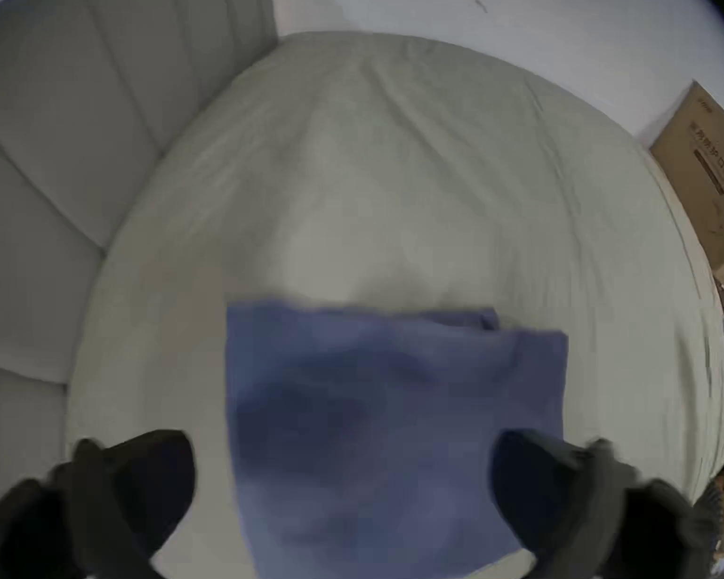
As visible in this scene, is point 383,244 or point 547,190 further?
point 547,190

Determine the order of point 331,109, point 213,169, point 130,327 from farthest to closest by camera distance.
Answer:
point 331,109 > point 213,169 > point 130,327

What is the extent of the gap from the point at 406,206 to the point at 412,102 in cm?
22.0

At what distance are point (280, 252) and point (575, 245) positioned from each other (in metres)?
0.313

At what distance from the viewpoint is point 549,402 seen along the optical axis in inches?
6.73

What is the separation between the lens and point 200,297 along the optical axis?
20.5cm

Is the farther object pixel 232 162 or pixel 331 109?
pixel 331 109

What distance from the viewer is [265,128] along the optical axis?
0.960 feet

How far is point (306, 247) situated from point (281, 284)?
38mm

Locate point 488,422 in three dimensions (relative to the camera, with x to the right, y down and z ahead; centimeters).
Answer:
(8.9, 8.9, 15.6)

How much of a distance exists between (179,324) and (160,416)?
0.082m

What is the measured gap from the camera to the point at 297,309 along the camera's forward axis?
0.190 m

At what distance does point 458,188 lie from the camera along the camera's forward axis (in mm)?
257

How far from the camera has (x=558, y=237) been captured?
0.243 m

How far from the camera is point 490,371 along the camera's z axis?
17.2 centimetres

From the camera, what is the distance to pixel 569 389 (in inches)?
7.02

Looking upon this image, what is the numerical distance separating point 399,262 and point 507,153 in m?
0.243

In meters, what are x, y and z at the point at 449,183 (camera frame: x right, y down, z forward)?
(0.092, -0.111, 0.259)

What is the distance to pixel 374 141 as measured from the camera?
0.281 metres

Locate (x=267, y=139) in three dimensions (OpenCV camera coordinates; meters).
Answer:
(-0.111, -0.186, 0.282)

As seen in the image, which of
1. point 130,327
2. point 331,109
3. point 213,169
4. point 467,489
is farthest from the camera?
point 331,109

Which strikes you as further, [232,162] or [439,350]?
[232,162]

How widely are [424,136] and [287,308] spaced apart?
0.262 metres
